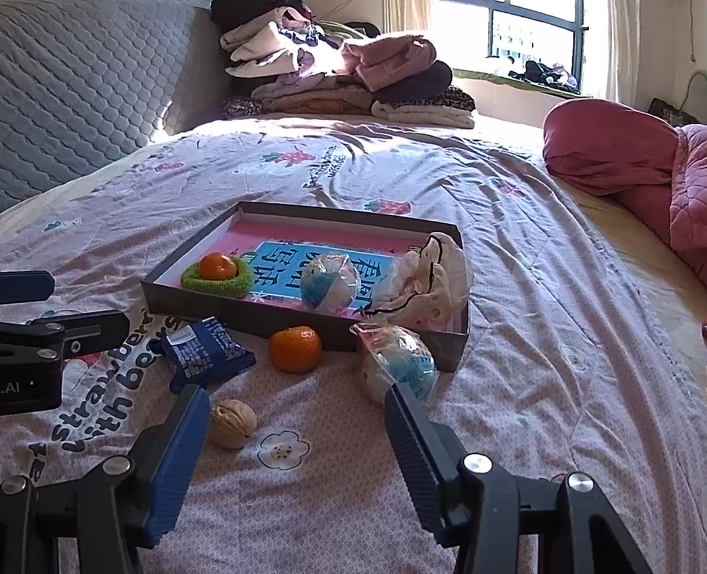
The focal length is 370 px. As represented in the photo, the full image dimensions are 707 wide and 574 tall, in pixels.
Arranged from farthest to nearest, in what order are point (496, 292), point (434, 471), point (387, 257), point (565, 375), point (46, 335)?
point (387, 257), point (496, 292), point (565, 375), point (46, 335), point (434, 471)

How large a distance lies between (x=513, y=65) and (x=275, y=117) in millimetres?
2427

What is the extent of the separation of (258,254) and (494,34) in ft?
11.602

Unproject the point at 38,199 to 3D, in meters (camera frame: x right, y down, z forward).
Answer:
(-0.674, -0.200, 0.577)

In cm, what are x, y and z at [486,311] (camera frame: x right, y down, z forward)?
(13.5, 2.4, 35.8)

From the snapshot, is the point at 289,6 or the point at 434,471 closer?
the point at 434,471

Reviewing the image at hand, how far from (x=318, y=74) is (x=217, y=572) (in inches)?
58.43

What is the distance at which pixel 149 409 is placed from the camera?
0.234 meters

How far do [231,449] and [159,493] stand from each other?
0.166m

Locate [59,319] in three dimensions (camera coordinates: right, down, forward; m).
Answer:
(-0.120, 0.013, 0.117)

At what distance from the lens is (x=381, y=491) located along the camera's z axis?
20.2cm

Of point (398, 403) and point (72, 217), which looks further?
point (72, 217)

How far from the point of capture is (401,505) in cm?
19.4

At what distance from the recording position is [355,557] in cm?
16.5

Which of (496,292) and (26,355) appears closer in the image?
(26,355)

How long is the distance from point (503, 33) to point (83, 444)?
12.610 ft

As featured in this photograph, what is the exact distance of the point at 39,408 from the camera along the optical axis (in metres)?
0.084

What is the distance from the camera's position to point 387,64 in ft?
3.833

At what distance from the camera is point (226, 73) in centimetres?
131.2

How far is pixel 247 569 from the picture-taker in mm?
151

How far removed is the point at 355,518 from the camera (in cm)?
18.7

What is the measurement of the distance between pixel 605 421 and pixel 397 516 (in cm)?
19.2

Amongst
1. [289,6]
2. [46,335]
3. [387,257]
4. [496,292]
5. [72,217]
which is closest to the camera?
[46,335]
